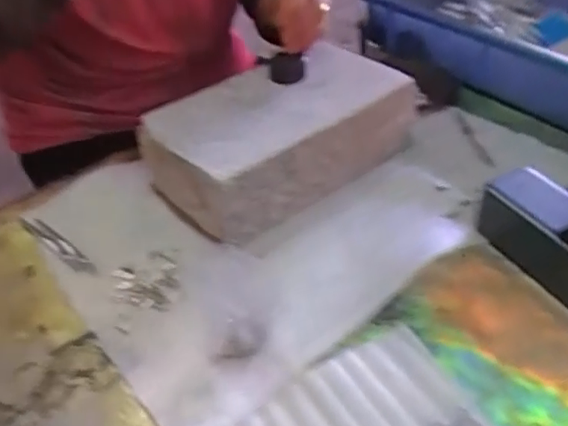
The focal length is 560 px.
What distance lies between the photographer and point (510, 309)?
437 millimetres

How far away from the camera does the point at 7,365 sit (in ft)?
1.37

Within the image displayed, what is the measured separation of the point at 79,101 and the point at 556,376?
0.64 meters

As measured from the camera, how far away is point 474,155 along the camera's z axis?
1.891ft

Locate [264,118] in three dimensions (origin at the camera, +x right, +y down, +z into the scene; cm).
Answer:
(-1.8, -8.7, 51.3)

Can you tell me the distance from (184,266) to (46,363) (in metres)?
0.13

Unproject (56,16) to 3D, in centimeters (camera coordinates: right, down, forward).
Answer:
(-24.6, -21.2, 59.4)

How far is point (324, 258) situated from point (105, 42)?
1.288 ft

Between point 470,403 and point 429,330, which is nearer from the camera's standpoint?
point 470,403

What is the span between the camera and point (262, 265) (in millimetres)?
464

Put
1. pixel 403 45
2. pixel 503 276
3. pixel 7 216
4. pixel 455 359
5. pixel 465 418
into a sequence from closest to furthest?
1. pixel 465 418
2. pixel 455 359
3. pixel 503 276
4. pixel 7 216
5. pixel 403 45

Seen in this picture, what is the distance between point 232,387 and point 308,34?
0.35m

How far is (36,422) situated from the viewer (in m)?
0.38

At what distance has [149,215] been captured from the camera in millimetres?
535

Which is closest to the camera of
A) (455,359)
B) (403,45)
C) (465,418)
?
(465,418)

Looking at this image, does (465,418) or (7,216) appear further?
(7,216)

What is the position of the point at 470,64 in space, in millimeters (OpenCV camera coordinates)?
(220, -176, 667)

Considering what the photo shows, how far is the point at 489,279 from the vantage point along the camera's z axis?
45.6 centimetres

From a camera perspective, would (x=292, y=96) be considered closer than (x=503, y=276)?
No

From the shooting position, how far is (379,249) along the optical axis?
1.558 feet

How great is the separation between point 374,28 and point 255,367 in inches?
25.18

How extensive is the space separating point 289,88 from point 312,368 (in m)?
0.28

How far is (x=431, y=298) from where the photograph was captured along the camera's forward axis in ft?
1.44
